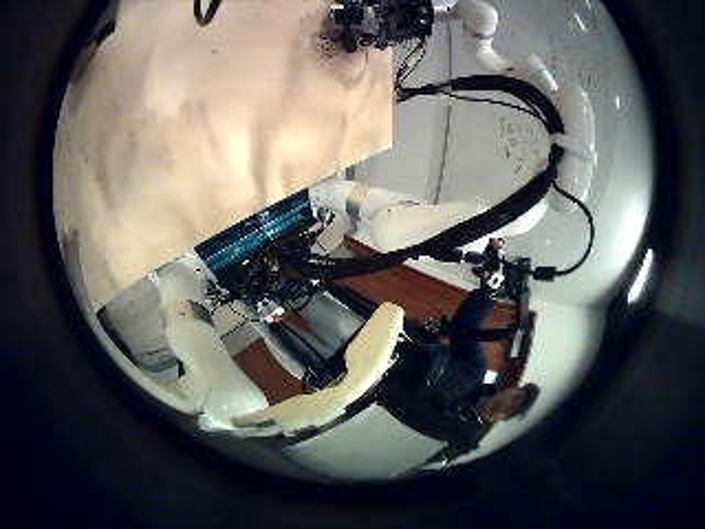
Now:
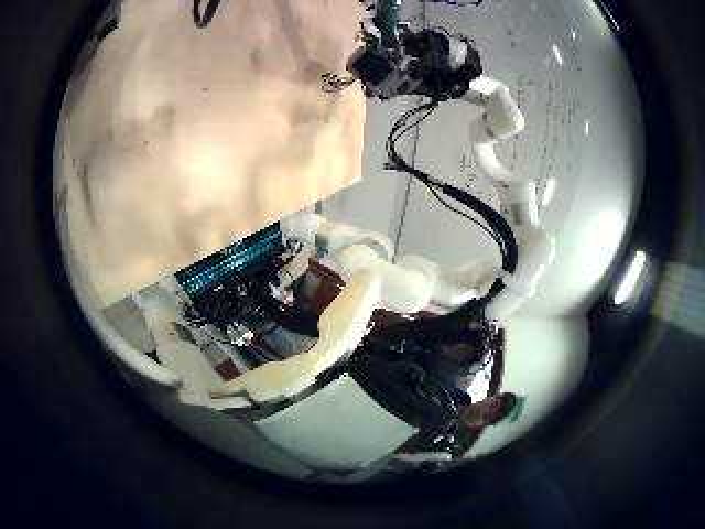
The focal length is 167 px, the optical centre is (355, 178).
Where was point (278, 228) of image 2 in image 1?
[307, 196]
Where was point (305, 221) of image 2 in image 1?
[335, 188]
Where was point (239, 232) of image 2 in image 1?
[262, 201]
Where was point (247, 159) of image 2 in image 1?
[265, 122]
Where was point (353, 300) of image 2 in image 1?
moved
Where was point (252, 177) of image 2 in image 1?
[271, 141]
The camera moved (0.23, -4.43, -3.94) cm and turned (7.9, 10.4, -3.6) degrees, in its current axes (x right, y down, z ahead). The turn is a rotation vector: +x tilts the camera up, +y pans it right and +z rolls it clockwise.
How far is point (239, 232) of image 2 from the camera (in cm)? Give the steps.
In image 1: (262, 201)
Lens distortion: too large to triangulate
Depth ≈ 31.1 cm
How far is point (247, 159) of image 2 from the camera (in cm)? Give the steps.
In image 1: (265, 122)
Lens distortion: too large to triangulate
Depth ≈ 30.7 cm
